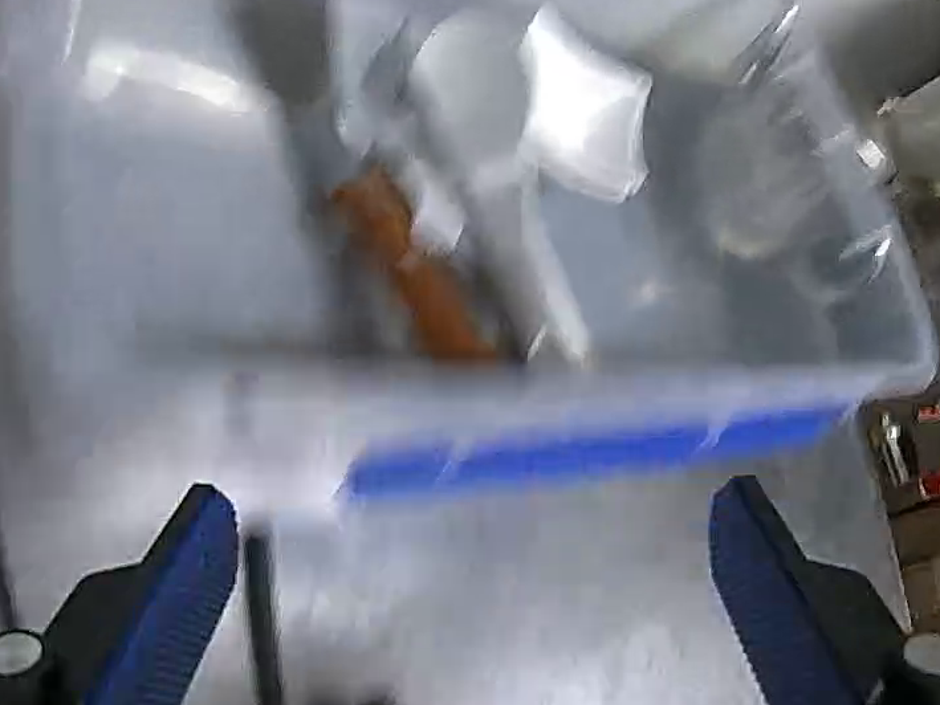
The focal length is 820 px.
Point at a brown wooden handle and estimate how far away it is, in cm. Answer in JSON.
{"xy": [375, 214], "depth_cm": 36.4}
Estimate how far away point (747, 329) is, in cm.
53.2
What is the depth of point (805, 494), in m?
0.515
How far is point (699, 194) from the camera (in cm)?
55.2
